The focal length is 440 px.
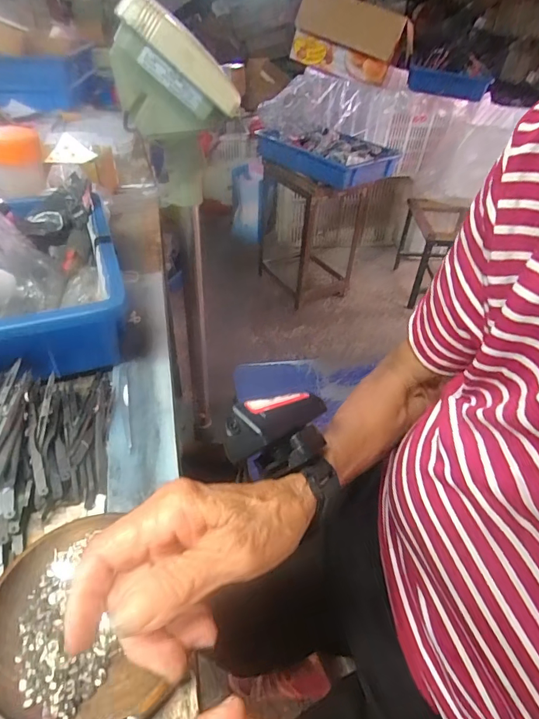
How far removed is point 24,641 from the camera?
0.232 metres

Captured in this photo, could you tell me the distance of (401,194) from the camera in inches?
72.58

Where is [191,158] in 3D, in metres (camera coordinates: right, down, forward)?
(-0.118, -0.301, 0.654)

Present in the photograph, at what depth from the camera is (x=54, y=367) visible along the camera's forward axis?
37.6cm

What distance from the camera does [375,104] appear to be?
1512mm

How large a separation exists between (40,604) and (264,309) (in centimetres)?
151.1

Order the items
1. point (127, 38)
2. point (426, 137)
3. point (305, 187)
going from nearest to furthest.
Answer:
point (127, 38)
point (305, 187)
point (426, 137)

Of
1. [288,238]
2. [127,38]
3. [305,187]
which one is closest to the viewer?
[127,38]

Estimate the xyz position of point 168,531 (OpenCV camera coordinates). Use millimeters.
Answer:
(-47, 79, 201)

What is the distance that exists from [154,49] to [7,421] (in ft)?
1.377

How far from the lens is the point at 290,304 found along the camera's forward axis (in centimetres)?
174.5

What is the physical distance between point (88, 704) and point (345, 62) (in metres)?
1.998

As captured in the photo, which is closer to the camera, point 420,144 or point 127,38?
point 127,38

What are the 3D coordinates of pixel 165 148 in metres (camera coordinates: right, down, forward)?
(-0.151, -0.306, 0.633)

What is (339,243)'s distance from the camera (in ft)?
6.671

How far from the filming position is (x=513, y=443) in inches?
9.36

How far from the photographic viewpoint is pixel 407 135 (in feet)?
5.329

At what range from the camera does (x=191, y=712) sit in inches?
8.71

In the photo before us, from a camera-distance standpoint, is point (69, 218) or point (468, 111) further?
point (468, 111)

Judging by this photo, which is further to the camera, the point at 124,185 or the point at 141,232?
the point at 124,185

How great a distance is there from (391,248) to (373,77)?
663mm

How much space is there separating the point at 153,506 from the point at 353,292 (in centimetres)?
161.2

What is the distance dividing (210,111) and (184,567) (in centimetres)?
52.2
